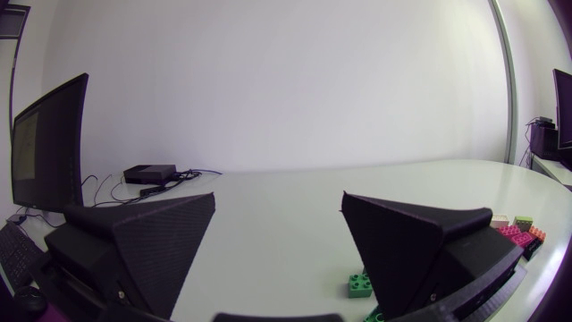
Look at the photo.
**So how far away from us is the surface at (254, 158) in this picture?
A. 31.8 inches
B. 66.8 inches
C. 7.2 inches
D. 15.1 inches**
A

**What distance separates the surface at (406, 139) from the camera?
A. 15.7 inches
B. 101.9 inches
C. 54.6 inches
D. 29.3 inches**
D

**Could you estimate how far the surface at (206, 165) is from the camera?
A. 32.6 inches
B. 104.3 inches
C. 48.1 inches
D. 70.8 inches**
A

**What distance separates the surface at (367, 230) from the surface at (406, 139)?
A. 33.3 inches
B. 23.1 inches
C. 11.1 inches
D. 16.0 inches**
A

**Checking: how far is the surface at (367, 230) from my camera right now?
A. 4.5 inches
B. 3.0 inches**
B

